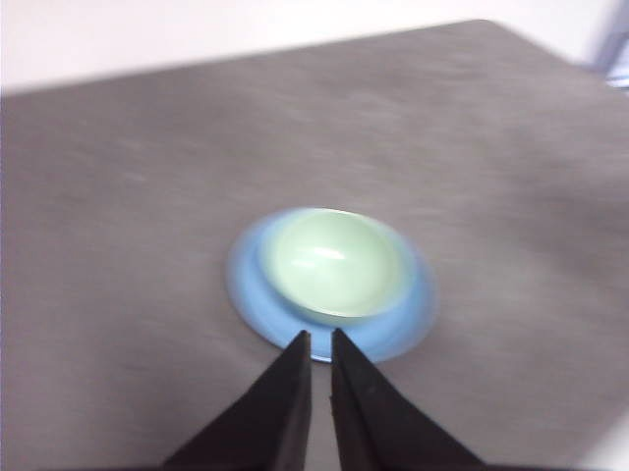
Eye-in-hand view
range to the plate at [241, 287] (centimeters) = 46.8
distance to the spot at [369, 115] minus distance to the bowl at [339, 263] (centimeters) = 24.4
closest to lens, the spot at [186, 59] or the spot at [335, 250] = spot at [335, 250]
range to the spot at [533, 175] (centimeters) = 67.5
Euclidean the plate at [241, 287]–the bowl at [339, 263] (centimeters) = 11.4
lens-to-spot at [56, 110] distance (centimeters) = 66.6
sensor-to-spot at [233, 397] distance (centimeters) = 39.0
